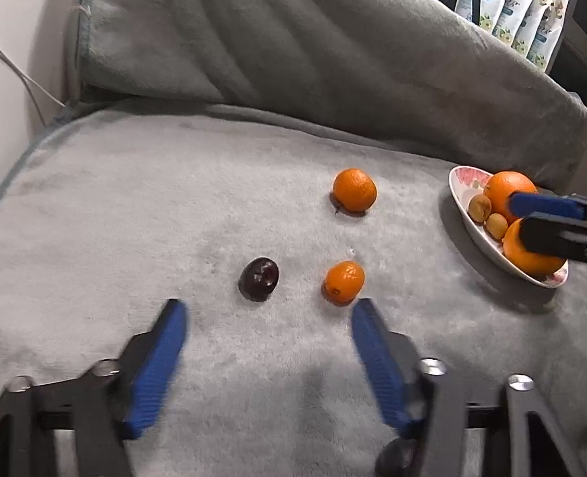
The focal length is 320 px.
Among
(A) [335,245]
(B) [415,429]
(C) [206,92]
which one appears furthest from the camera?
(C) [206,92]

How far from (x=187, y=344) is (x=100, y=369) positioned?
0.279 feet

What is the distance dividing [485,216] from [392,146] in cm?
15.1

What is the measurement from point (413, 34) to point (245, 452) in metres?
0.37

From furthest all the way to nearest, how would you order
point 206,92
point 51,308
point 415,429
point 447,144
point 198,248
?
point 447,144 → point 206,92 → point 198,248 → point 51,308 → point 415,429

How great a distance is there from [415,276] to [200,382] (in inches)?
6.72

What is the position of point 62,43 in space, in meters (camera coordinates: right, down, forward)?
(-0.242, -0.206, 0.225)

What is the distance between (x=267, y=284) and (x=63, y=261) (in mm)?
126

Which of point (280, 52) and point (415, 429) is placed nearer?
point (415, 429)

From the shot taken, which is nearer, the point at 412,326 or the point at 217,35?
the point at 412,326

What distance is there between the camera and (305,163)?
299 mm

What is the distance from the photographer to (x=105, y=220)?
19.0 centimetres

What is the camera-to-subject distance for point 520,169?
44.5 centimetres

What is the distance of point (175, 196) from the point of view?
0.22 metres

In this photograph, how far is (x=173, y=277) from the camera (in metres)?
0.18

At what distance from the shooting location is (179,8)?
0.24 m

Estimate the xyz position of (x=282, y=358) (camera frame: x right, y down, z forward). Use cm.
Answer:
(-0.5, 6.3, 16.0)

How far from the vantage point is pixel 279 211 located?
243 millimetres

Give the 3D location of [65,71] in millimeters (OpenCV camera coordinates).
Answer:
(-252, -184, 253)

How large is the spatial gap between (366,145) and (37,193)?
0.35 metres

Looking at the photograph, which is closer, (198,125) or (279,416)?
(279,416)

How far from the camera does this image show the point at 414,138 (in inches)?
15.07

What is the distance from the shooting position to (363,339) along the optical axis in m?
0.11
